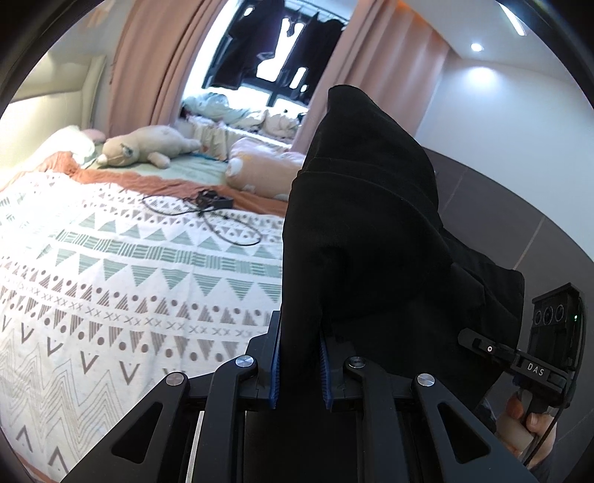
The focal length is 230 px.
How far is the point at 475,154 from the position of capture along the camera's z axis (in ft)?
3.73

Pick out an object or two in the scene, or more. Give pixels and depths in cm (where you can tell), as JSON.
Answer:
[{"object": "large black garment", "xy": [364, 230]}, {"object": "patterned bed", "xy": [111, 282], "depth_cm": 35.4}, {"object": "black cable", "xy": [215, 219]}]

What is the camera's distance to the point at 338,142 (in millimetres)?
134

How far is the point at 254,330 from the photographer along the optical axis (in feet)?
1.40

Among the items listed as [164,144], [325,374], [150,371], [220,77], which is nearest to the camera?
[325,374]

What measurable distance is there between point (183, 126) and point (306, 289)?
64.71 inches

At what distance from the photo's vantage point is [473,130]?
3.694 ft

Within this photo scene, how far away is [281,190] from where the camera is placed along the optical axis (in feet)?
3.44

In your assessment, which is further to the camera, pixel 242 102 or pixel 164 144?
pixel 242 102

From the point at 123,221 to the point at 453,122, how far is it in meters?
2.17

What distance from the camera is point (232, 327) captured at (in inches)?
16.22

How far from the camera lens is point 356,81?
48.18 inches

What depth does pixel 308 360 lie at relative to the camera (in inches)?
3.83

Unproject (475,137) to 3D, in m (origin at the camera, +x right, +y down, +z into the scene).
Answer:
(1.303, -0.882, 1.117)

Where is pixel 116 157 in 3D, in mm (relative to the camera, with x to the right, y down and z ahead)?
(-858, -475, 745)

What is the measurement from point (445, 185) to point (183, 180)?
5.550ft

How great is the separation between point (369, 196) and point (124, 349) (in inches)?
15.62

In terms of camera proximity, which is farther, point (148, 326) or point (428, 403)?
point (148, 326)
